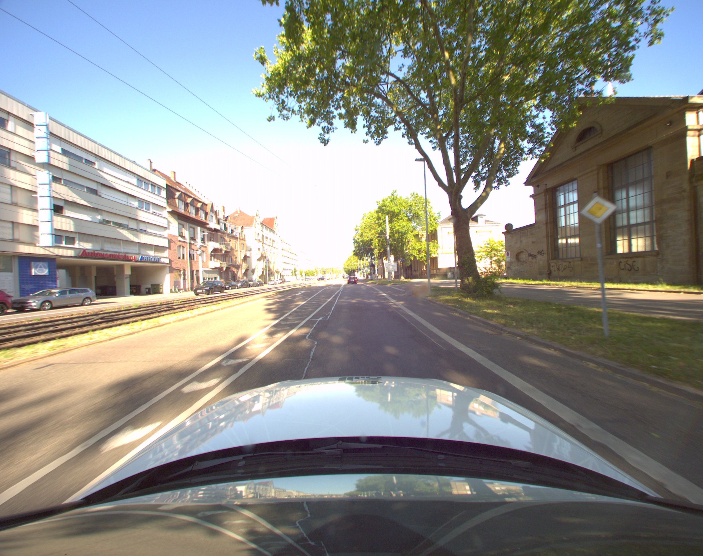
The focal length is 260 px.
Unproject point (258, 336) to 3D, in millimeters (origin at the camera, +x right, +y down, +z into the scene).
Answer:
(-2526, 1538, 6797)

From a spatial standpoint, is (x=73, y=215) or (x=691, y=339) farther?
(x=73, y=215)

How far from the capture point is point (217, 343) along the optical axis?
6.22 meters

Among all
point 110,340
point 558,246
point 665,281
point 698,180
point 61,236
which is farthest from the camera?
point 61,236

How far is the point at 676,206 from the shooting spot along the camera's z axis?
12013 mm

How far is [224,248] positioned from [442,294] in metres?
51.7

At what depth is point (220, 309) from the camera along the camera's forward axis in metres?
12.2

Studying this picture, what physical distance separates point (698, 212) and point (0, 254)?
4186 centimetres

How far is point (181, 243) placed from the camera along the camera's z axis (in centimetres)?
4044

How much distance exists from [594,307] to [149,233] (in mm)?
43602

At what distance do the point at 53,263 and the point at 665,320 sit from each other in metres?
37.4

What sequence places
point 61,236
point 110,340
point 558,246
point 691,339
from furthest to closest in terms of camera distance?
point 61,236
point 558,246
point 110,340
point 691,339

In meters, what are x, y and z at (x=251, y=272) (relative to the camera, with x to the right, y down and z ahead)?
(-28.84, -1.09, 72.29)

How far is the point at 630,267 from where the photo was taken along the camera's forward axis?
46.2 ft

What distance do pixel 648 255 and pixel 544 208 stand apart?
782 cm

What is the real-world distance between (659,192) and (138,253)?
45.6 m

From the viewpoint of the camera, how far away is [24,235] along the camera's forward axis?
20.8m

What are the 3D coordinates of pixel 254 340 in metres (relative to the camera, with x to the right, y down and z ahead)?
(-2.47, 1.52, 6.36)

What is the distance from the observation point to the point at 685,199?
11.7 metres

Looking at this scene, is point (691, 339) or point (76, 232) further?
point (76, 232)

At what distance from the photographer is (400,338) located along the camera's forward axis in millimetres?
6471

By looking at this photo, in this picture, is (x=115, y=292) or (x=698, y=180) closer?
(x=698, y=180)

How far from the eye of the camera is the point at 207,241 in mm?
48098
